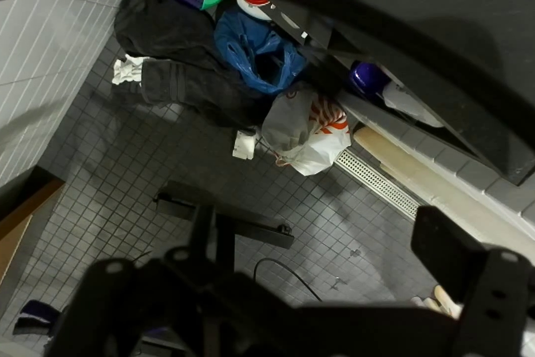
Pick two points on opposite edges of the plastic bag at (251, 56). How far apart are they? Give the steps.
Real span ≈ 16.8 cm
Edge pixels: (240, 72), (271, 29)
Span in the image = √((271 − 240)² + (72 − 29)²) = 53 px
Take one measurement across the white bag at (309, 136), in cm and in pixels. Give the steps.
Real span ≈ 31.8 cm
Edge pixels: (271, 109), (337, 156)
Span in the image = √((337 − 271)² + (156 − 109)²) = 81 px
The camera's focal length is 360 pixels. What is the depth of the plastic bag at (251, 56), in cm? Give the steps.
Distance from the camera = focal length × real span ÷ span in the image = 360 × 16.8 ÷ 53 = 114.1 cm
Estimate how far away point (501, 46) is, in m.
0.441
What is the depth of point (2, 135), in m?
1.002
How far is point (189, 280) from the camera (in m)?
0.101
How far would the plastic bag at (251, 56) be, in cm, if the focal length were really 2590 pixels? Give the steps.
Distance from the camera = focal length × real span ÷ span in the image = 2590 × 16.8 ÷ 53 = 821.0 cm
